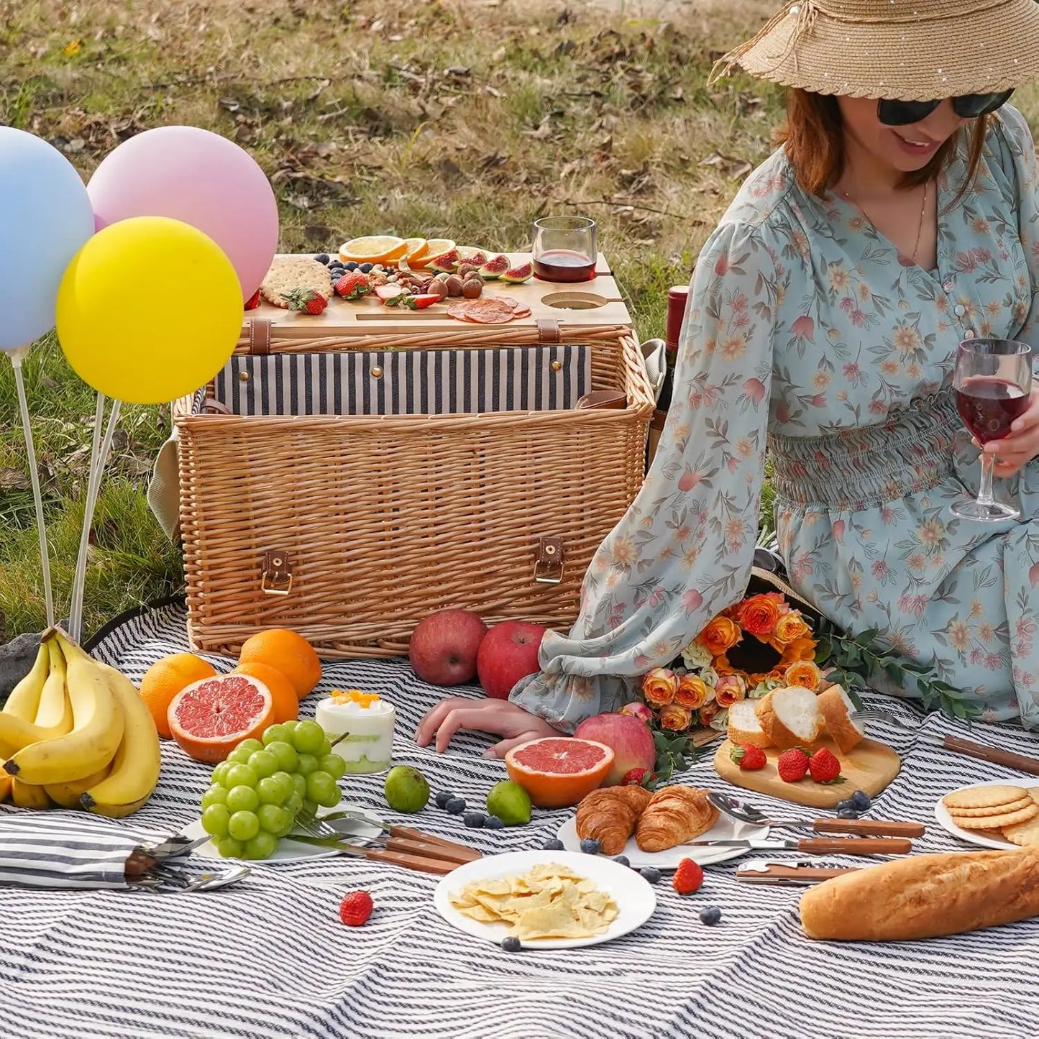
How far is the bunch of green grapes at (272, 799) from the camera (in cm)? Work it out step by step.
Edges: (209, 836), (330, 741)
Real size ≈ 31.4 cm
Apparent size = sqrt((330 - 209)^2 + (836 - 741)^2) = 154 px
Focal length ≈ 1460 px
Depth = focal length * real size / apparent size = 1460 * 31.4 / 154 = 297.7 cm
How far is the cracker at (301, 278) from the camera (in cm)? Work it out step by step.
Edges: (260, 285), (332, 285)
Real size ≈ 21.7 cm
Apparent size = 332 - 260 = 72 px
Depth = focal length * real size / apparent size = 1460 * 21.7 / 72 = 440.0 cm
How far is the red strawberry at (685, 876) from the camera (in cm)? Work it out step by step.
Edges: (687, 858), (687, 895)
Real size ≈ 7.3 cm
Apparent size = 895 - 858 = 37 px
Depth = focal length * real size / apparent size = 1460 * 7.3 / 37 = 288.1 cm
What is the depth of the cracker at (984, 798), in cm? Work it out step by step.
Edges: (941, 801), (1027, 791)
Real size ≈ 18.4 cm
Apparent size = sqrt((1027 - 941)^2 + (801 - 791)^2) = 87 px
Depth = focal length * real size / apparent size = 1460 * 18.4 / 87 = 308.8 cm
